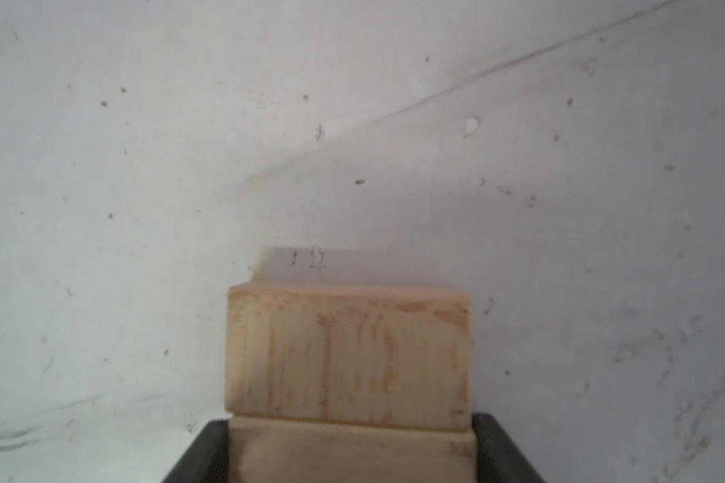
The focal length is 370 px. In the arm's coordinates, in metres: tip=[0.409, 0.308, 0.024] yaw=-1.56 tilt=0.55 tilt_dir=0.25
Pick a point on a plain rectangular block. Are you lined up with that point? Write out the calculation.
Plain rectangular block: pixel (350, 482)
Where the gripper would land: (349, 441)
Offset right in the image ≈ 0.002 m
Offset up in the image ≈ -0.002 m
Image right, in the arm's axes = (cos(yaw), sin(yaw)) = (cos(-1.56), sin(-1.56)) = (0.011, -1.000)
Image up, in the arm's axes = (-sin(yaw), cos(yaw)) = (1.000, 0.011)
Move = offset right · image right + offset up · image up = 0.002 · (0.011, -1.000) + (-0.002) · (1.000, 0.011) = (-0.002, -0.002) m
Target = tip + move = (0.409, 0.308) + (-0.002, -0.002) = (0.407, 0.306) m
Length of the move = √((-0.002)² + (-0.002)²) = 0.003 m
Lined up (within 0.02 m)? 0.003 < 0.02, so yes
